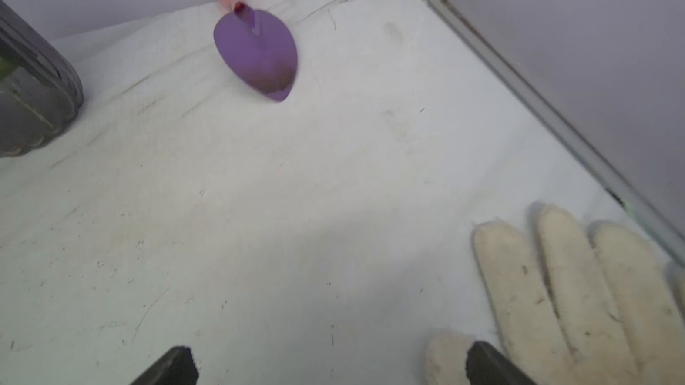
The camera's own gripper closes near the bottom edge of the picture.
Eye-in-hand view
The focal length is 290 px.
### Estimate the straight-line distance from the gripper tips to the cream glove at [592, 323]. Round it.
Estimated at 14 centimeters.

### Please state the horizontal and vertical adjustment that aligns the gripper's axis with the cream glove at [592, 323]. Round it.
Go 13 centimeters to the right and 3 centimeters down.

